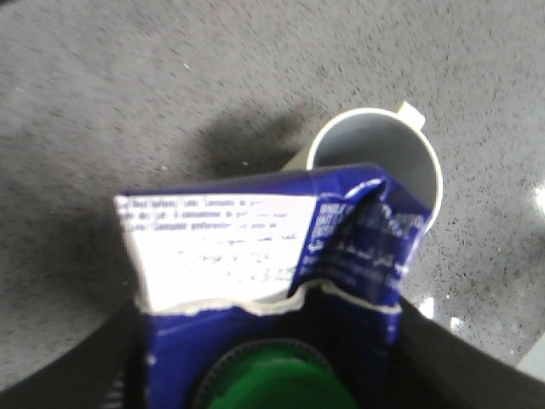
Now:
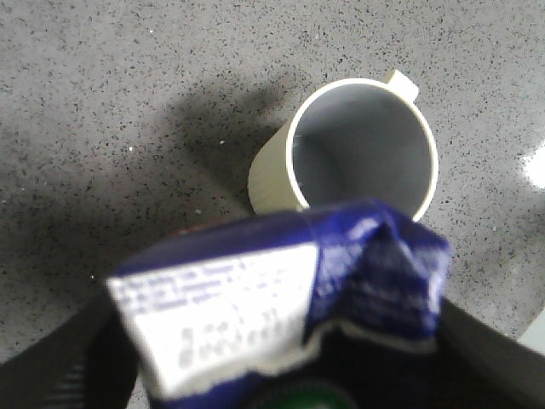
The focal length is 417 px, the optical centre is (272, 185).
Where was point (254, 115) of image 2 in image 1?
[274, 140]
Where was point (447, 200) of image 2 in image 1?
[454, 222]
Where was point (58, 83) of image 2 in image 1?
[103, 109]
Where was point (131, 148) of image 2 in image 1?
[164, 167]
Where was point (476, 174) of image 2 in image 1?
[481, 198]
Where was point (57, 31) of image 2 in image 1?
[104, 64]
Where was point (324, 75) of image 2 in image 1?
[339, 105]
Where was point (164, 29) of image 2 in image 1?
[197, 63]
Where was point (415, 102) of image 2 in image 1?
[422, 130]
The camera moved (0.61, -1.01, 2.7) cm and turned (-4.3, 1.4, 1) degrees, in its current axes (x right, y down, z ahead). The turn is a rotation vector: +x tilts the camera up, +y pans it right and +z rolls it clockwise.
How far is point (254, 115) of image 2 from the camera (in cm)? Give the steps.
Same point in image 1: (274, 140)
Lens distortion: small
Without the rotation = (274, 140) rotated by (4.3, -1.4, -1) degrees = (263, 108)
Disparity in x = 263 - 254 = 9 px, too small to triangulate
Estimated depth ≈ 31.0 cm
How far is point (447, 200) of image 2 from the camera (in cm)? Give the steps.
Same point in image 1: (454, 222)
Lens distortion: small
Without the rotation = (454, 222) rotated by (4.3, -1.4, -1) degrees = (442, 187)
Disparity in y = 187 - 200 = -13 px
Pixels from centre = 187 - 185 = 2 px
Depth = (focal length · move down - pixels from centre · move ahead) / disparity = (417 · (-1.01) - 2 · 2.7) / (-13) = (-421.17 - 5.4) / (-13) = -426.57 / (-13) = 32.8 cm
